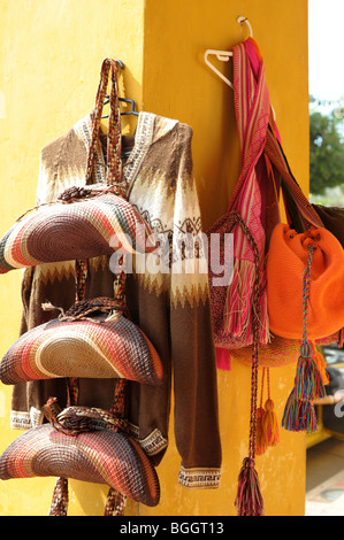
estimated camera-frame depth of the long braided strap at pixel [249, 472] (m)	2.04
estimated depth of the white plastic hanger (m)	2.26
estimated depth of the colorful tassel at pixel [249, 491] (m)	2.02
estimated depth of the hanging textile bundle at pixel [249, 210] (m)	2.16
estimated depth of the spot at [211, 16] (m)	2.26
